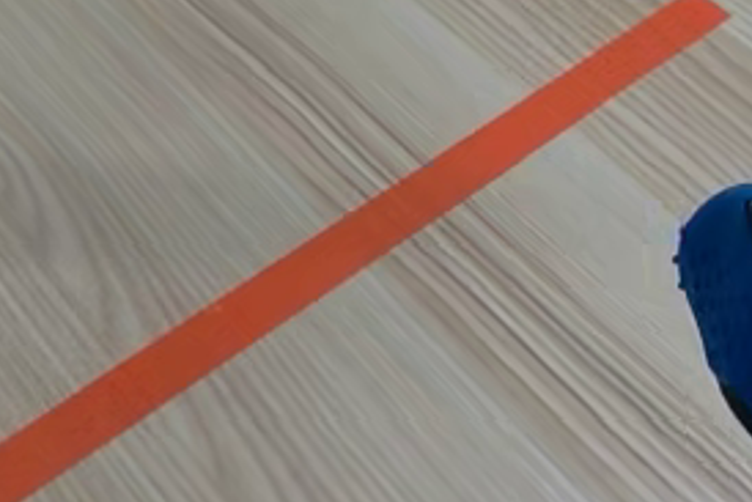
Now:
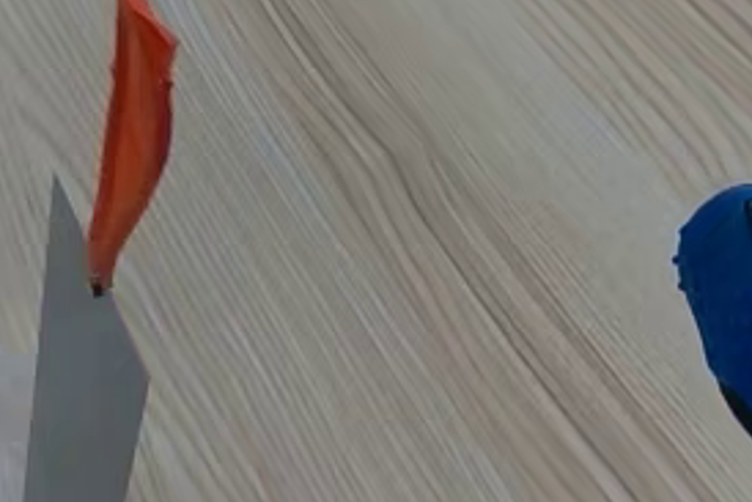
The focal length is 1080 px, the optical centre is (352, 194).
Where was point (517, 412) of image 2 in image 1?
[191, 36]
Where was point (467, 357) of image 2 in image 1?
[154, 10]
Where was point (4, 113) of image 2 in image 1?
out of view
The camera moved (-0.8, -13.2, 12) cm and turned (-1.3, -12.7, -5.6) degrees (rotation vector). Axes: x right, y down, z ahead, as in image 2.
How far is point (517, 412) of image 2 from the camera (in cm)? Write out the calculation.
Same point in image 1: (191, 36)
Lens distortion: small
Without the rotation = (191, 36) rotated by (1.3, 12.7, 5.6) degrees = (449, 9)
Disparity in y = 9 - 412 = -403 px
Pixels from centre = 9 - 194 = -185 px
Depth = (focal length * move down - pixels from centre * move ahead) / disparity = (1080 * (-13.2) - (-185) * 12) / (-403) = (-14256 - (-2220)) / (-403) = -12036 / (-403) = 29.9 cm
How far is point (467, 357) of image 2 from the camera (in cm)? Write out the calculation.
Same point in image 1: (154, 10)
Lens distortion: small
Without the rotation = (154, 10) rotated by (1.3, 12.7, 5.6) degrees = (415, -19)
Disparity in y = -19 - 357 = -376 px
Pixels from centre = -19 - 194 = -213 px
Depth = (focal length * move down - pixels from centre * move ahead) / disparity = (1080 * (-13.2) - (-213) * 12) / (-376) = (-14256 - (-2556)) / (-376) = -11700 / (-376) = 31.1 cm
